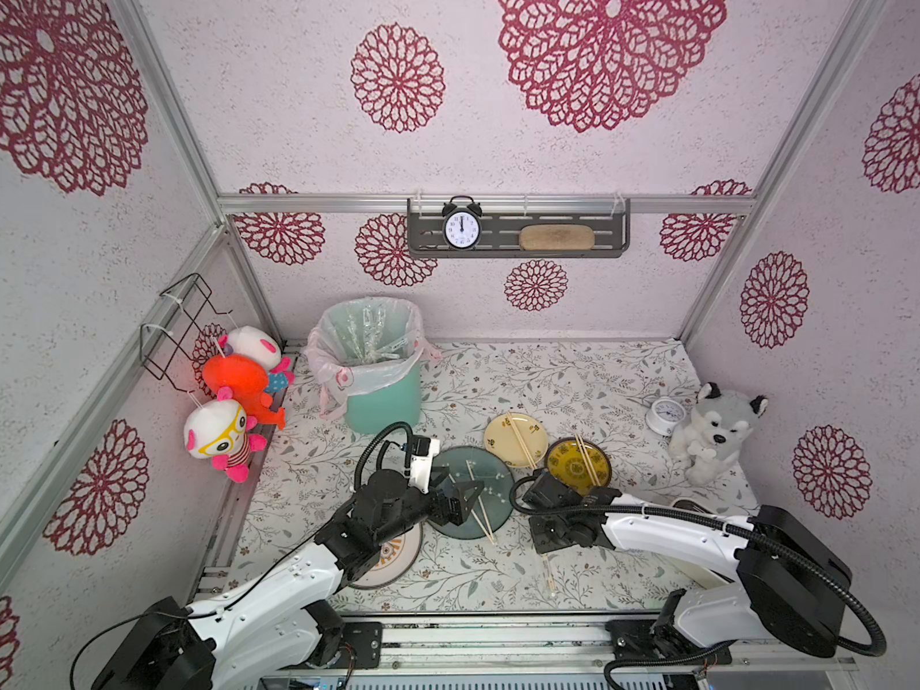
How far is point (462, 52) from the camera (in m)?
0.751
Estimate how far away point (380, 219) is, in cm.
99.6
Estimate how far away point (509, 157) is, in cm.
88.6
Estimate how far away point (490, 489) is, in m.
0.941
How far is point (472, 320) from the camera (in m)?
1.238
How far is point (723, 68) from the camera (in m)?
0.773
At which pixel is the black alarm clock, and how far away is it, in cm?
(462, 215), 91.1 cm
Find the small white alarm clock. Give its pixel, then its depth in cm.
(664, 416), 102.9 cm
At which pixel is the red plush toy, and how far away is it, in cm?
(234, 376), 90.1 cm
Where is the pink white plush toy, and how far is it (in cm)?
(243, 340), 95.6 cm
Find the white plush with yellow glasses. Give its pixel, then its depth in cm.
(218, 429), 81.7 cm
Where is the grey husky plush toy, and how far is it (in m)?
(717, 425), 0.849 m
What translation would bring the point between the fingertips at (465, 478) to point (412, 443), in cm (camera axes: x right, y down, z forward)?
-8.6, -7.7, -9.2
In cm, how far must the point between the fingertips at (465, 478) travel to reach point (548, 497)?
17.0
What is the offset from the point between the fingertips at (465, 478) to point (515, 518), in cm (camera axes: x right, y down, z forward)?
10.6, 11.0, 11.5
